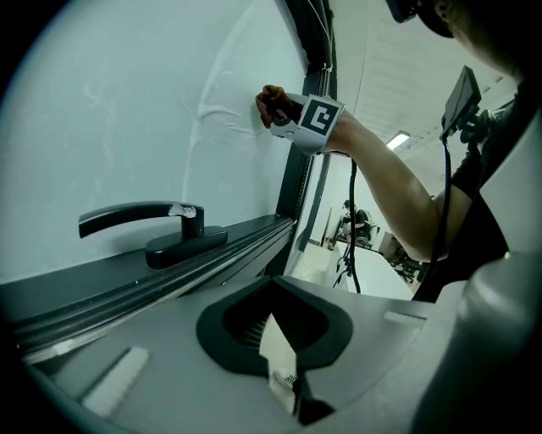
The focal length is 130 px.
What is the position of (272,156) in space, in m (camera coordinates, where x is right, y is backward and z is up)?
(0.005, -0.366, 0.178)

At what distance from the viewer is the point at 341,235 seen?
10.446ft

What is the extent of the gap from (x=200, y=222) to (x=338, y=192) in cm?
336.2

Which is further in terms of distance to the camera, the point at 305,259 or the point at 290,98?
the point at 305,259

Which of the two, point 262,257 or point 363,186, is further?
point 363,186

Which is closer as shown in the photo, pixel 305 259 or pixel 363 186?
pixel 305 259

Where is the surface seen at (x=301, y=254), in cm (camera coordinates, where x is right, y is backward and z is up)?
(56.4, -223.1, -71.4)

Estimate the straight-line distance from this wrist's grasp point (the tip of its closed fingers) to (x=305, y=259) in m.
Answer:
2.42

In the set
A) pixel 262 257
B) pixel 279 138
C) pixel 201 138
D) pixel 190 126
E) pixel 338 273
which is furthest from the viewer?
pixel 338 273

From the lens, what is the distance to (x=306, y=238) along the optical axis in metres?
2.44

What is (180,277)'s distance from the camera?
10.9 centimetres

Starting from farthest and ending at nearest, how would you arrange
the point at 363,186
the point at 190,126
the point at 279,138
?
the point at 363,186 > the point at 279,138 > the point at 190,126

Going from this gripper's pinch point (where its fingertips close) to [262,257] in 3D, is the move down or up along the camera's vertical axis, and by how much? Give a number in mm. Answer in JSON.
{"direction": "down", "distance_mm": 49}

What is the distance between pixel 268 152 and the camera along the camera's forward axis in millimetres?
337

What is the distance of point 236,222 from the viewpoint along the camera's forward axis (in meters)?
0.30

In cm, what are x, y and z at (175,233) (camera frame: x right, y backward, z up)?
(-11.6, -13.5, -2.2)

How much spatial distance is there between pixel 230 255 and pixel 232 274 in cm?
3.5

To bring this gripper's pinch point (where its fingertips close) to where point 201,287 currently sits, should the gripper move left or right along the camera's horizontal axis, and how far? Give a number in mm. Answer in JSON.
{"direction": "left", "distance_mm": 89}

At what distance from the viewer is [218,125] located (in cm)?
17.0

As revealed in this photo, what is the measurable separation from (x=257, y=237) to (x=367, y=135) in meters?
0.26

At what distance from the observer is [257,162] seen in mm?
309

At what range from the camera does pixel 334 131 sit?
156mm

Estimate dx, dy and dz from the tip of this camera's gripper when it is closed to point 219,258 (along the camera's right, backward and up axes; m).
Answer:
(-0.078, -0.053, -0.005)

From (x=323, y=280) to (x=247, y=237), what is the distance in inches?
77.19

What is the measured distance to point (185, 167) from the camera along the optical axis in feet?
0.49

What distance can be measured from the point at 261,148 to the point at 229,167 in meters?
0.12

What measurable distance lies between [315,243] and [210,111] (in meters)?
3.45
